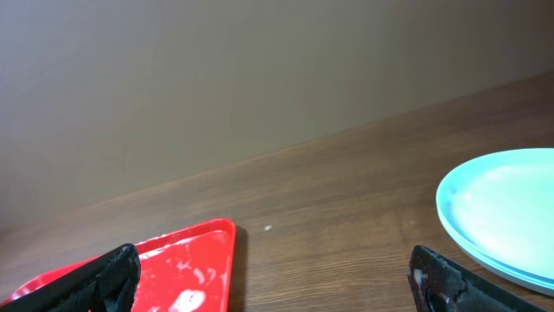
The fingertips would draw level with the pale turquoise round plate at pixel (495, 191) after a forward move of 8 inches.
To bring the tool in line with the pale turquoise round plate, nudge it right.
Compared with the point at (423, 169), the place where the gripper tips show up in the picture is lower.
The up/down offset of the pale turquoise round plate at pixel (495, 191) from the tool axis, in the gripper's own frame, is 4 inches down.
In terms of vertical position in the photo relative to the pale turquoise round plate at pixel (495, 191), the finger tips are further down.
